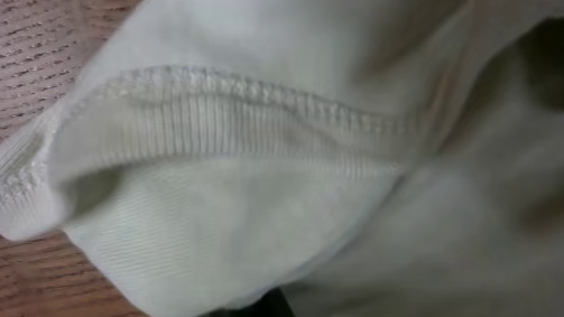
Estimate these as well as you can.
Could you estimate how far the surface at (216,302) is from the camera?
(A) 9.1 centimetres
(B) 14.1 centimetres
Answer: A
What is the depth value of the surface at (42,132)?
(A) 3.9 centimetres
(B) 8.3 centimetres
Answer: B
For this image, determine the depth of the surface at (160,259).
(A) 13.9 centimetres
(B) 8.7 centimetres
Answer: B
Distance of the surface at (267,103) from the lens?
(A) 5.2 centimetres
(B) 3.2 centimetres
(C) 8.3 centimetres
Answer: C
